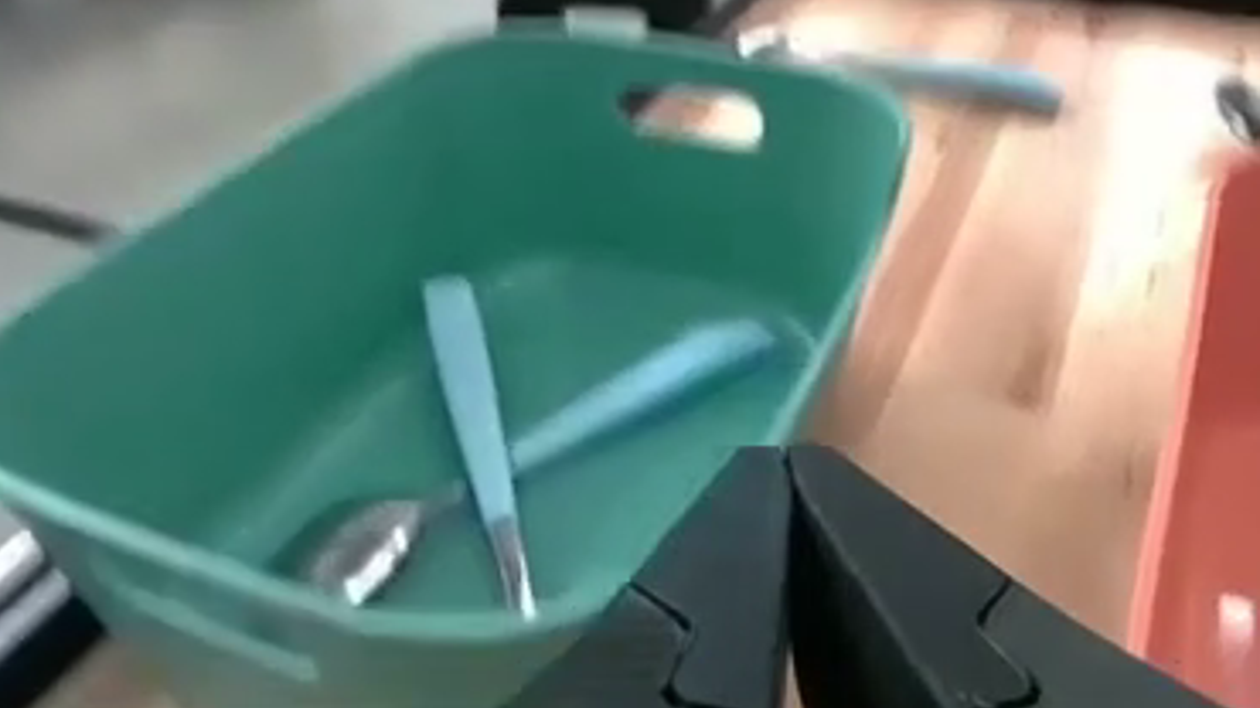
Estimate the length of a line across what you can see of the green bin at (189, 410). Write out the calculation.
Real size ≈ 21.0 cm
Edges: (121, 634), (747, 63)
Apparent size = √((747 − 121)² + (634 − 63)²) = 847 px
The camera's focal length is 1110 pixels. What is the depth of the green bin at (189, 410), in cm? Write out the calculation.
Depth = focal length × real size / apparent size = 1110 × 21.0 / 847 = 27.5 cm
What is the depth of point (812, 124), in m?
0.308
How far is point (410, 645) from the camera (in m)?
0.161
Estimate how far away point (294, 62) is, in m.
2.599
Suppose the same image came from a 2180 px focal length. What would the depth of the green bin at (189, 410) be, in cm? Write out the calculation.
Depth = focal length × real size / apparent size = 2180 × 21.0 / 847 = 54.0 cm
